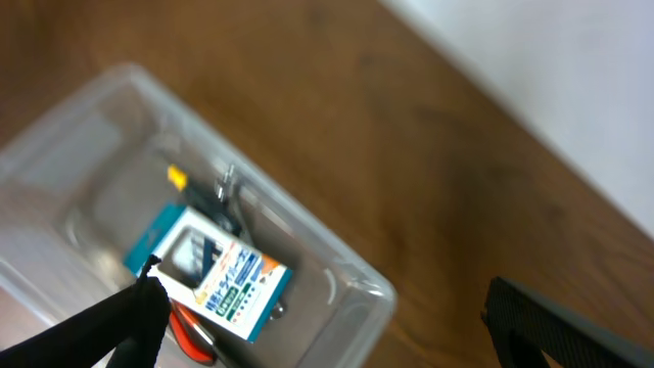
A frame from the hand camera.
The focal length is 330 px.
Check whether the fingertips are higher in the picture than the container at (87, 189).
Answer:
No.
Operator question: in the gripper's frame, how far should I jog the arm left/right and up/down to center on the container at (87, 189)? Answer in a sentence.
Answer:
Shift 25 cm left and 8 cm down.
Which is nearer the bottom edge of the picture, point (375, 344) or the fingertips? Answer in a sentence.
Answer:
Point (375, 344) is nearer the bottom of the picture than the fingertips.
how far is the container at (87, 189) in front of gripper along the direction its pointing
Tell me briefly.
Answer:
Roughly 24 cm.
